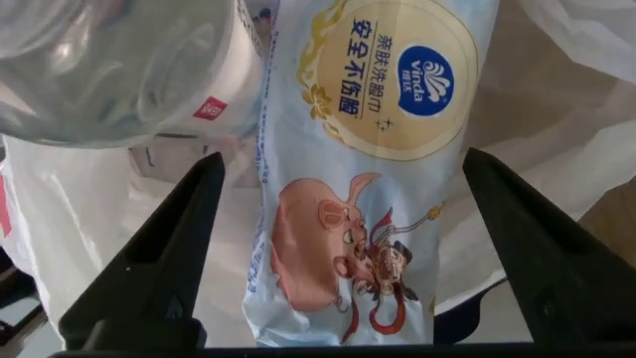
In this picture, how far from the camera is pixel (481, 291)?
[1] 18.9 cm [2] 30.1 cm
1
